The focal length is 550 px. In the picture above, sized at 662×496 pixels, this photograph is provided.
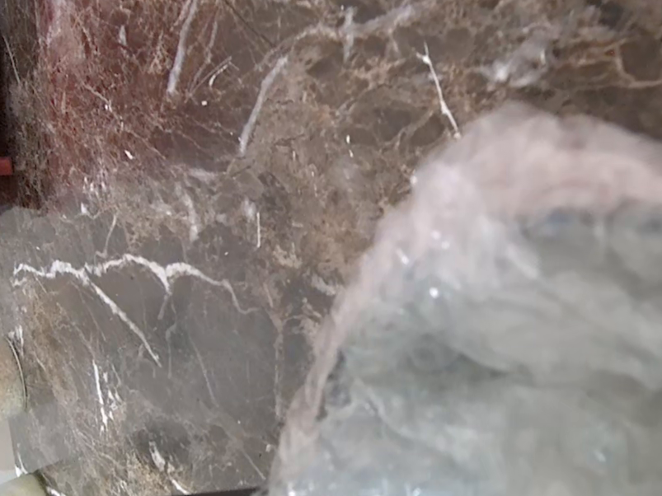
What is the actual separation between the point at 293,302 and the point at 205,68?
9.1 cm

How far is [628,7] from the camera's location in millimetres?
106

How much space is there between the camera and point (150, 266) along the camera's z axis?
28.1cm

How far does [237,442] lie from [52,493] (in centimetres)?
31.4

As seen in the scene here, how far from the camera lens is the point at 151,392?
0.998 feet

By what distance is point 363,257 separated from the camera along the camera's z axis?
0.172 metres

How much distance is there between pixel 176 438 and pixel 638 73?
263mm

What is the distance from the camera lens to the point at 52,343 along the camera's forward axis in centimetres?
41.3

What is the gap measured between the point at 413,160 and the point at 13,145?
0.350 meters

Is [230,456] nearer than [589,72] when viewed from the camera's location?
No

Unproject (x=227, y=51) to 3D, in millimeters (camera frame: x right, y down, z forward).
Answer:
(-36, -66, 209)

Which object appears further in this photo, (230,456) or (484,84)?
(230,456)

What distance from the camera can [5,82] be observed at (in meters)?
0.397

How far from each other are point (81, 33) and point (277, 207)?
167 millimetres

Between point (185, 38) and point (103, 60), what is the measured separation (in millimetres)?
79

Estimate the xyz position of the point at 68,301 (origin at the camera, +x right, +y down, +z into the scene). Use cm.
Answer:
(-16.3, 3.2, 37.4)

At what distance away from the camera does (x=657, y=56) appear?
0.339 feet

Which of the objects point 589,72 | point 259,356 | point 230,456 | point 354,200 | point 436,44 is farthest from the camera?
point 230,456

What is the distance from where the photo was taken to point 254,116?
0.202 meters

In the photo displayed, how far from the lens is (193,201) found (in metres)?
0.242

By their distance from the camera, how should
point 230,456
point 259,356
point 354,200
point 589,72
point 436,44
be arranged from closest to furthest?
1. point 589,72
2. point 436,44
3. point 354,200
4. point 259,356
5. point 230,456

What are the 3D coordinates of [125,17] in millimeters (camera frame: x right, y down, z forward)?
(-89, -95, 261)
